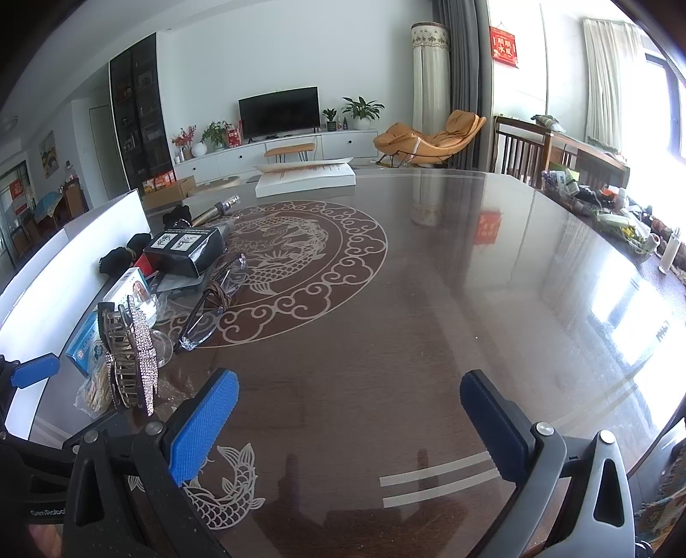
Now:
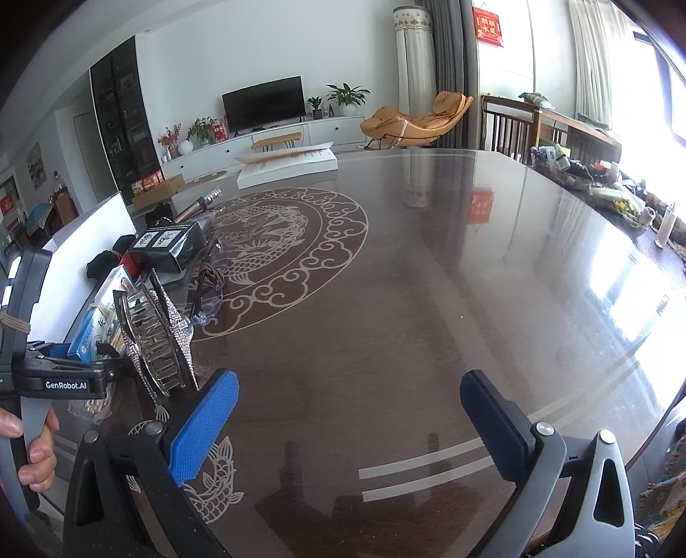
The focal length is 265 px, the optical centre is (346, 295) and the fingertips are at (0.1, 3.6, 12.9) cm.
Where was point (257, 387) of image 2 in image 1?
[273, 395]
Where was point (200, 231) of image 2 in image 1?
[219, 237]
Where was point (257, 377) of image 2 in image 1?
[277, 387]
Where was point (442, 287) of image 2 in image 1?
[449, 308]
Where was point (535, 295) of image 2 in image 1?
[539, 318]
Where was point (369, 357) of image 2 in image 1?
[385, 373]
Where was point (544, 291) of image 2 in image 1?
[548, 315]
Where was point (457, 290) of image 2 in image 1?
[463, 312]
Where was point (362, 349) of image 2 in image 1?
[381, 364]
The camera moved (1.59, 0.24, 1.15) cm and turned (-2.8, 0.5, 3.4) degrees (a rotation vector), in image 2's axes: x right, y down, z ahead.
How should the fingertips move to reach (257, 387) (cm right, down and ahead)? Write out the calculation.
Match in image 1: (273, 395)
Lens distortion: too large to triangulate
Depth by eye: about 16.5 cm
Right of the camera: about -6.1 cm
Down from the camera: about 6.3 cm
From the fingertips = (right, down, depth) - fingertips = (-6.1, 6.3, 16.5) - (0.1, 3.6, 12.9) = (-6.2, 2.7, 3.6) cm
Would closing now pinch that exact spot? no
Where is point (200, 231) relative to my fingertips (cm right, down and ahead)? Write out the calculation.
Match in image 1: (219, 237)
Lens distortion: too large to triangulate
Depth by eye: about 27.2 cm
Right of the camera: about -17.4 cm
Down from the camera: about -7.6 cm
From the fingertips = (right, down, depth) - fingertips = (-17.4, -7.6, 27.2) - (0.1, 3.6, 12.9) = (-17.5, -11.2, 14.3) cm
Would closing now pinch that exact spot? no
